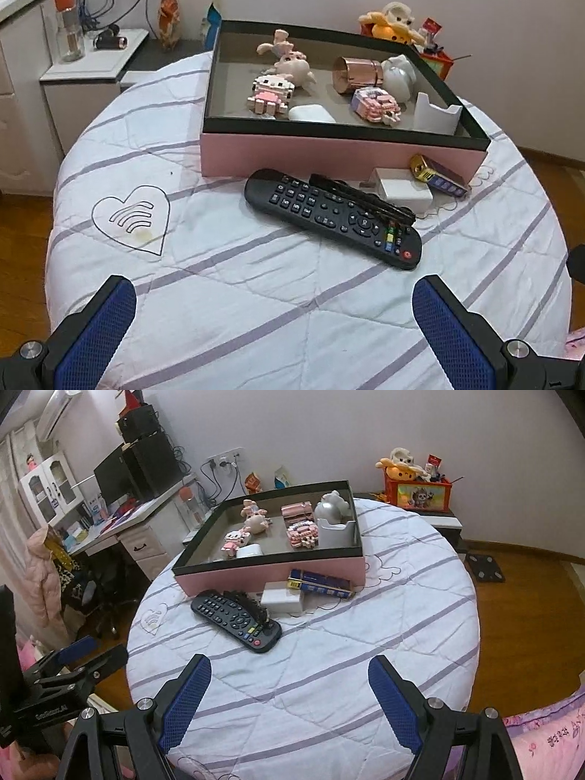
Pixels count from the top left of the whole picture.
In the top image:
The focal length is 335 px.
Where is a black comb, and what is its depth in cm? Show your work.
Position in the image: (361, 197)
Edges: (310, 176), (414, 221)
Size in the image = sqrt((414 - 310)^2 + (221 - 176)^2) = 113 px
True size ≈ 9.5 cm
Distance = focal length * true size / size in the image = 335 * 9.5 / 113 = 28.2 cm
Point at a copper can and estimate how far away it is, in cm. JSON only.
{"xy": [355, 74], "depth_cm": 38.4}
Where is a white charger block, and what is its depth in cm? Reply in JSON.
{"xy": [404, 192], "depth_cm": 27.8}
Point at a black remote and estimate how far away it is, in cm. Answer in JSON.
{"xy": [331, 217], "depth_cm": 25.7}
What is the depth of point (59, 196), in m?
0.25
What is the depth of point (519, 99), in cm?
143.8
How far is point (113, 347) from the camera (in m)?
0.09
